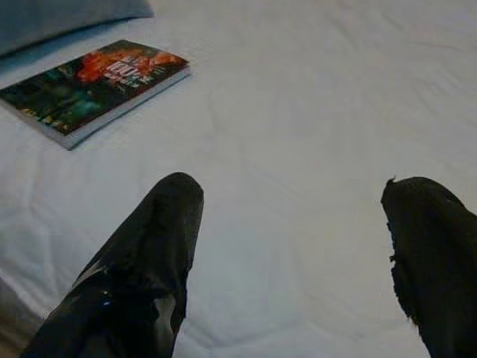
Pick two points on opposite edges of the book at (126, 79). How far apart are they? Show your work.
Real span ≈ 20.6 cm
Edge pixels: (26, 122), (181, 57)
Apparent span = √((181 - 26)² + (122 - 57)²) = 168 px
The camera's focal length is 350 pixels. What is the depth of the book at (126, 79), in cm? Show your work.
Depth = focal length × real span / apparent span = 350 × 20.6 / 168 = 42.9 cm
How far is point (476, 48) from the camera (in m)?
0.609
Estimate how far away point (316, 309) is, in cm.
27.8
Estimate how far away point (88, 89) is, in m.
0.434
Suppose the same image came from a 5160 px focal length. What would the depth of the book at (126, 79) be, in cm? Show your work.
Depth = focal length × real span / apparent span = 5160 × 20.6 / 168 = 632.7 cm
